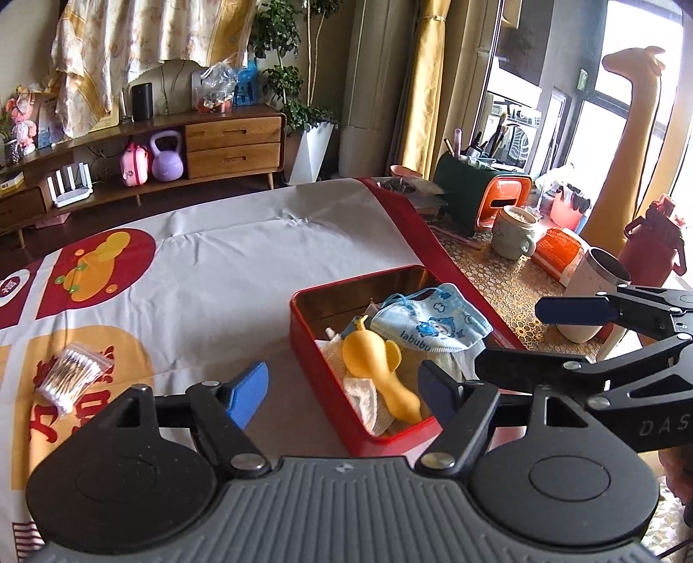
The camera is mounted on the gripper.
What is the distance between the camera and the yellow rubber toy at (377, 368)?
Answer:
The depth is 28.2 centimeters.
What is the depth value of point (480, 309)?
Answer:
Approximately 43.7 centimeters.
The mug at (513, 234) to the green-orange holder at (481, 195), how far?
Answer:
They're about 9.4 centimeters apart.
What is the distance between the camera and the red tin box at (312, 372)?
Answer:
Close to 30.8 centimeters.
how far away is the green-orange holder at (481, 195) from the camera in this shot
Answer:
That's 54.7 centimeters.
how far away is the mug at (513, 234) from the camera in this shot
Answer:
It's about 54.0 centimeters away.
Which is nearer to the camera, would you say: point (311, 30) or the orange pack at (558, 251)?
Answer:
The orange pack at (558, 251) is the nearer one.
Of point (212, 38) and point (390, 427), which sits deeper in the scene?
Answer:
My answer is point (212, 38).
